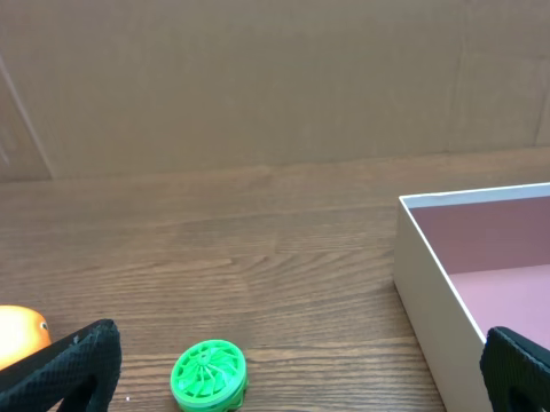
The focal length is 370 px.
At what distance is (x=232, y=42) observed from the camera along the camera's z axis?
518mm

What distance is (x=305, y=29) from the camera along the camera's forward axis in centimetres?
50.5

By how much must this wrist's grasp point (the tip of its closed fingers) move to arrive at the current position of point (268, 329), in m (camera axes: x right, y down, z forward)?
(-0.011, 0.069, 0.218)

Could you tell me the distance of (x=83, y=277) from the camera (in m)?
0.401

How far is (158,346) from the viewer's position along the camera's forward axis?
0.310 meters

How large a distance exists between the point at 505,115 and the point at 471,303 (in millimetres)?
382

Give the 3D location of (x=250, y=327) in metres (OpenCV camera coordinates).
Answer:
(-0.020, 0.103, 0.316)

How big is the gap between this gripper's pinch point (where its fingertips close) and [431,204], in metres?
0.241

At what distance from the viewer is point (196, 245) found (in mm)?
431

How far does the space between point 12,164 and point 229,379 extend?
57.7cm

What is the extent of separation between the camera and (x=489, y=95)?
1.762 ft

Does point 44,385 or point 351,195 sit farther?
point 351,195

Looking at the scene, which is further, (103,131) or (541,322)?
(103,131)

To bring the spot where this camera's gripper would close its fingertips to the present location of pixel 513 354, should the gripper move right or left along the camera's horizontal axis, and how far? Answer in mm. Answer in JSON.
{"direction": "right", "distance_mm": 47}

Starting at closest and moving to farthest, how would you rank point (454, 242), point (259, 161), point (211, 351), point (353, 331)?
point (211, 351) → point (353, 331) → point (454, 242) → point (259, 161)

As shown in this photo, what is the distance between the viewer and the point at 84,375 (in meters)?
0.083

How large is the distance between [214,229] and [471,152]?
0.423m

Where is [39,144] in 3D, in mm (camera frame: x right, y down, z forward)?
(-367, -96, 608)

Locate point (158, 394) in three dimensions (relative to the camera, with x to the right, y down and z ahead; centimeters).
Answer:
(-8.3, 13.5, 27.2)

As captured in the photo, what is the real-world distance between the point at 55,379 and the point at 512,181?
55.3 centimetres

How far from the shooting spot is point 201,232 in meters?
0.452

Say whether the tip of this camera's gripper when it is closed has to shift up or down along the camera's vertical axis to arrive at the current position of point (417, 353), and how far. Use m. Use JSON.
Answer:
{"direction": "down", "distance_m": 0.078}

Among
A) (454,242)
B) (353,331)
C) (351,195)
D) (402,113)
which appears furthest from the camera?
(402,113)

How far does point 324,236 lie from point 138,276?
7.97 inches

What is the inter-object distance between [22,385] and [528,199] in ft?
1.150

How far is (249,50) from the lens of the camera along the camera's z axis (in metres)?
0.522
